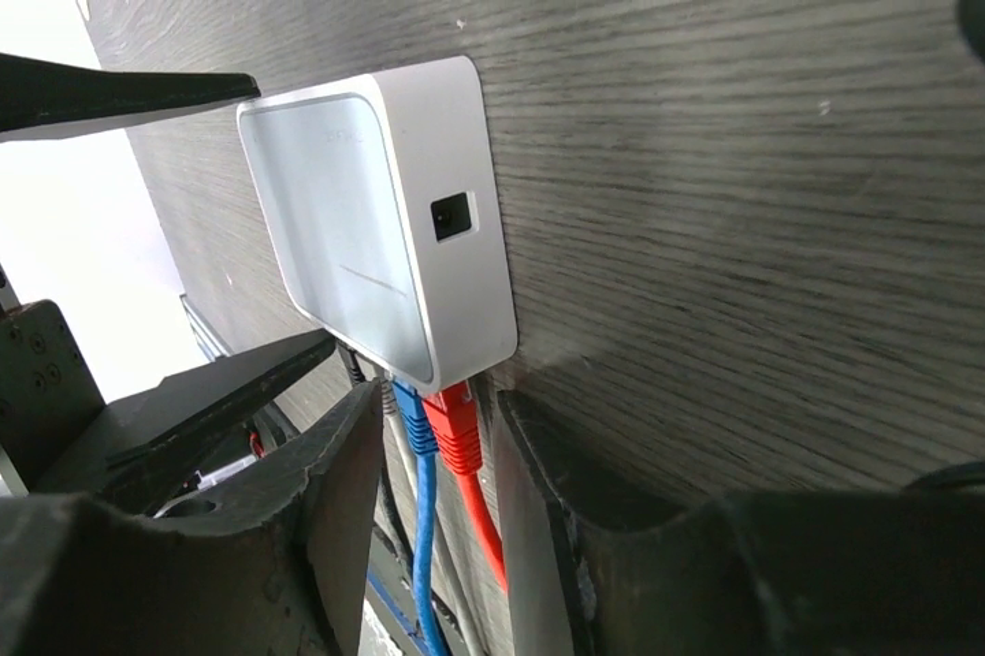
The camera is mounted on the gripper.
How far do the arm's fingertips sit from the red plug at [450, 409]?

0.8 centimetres

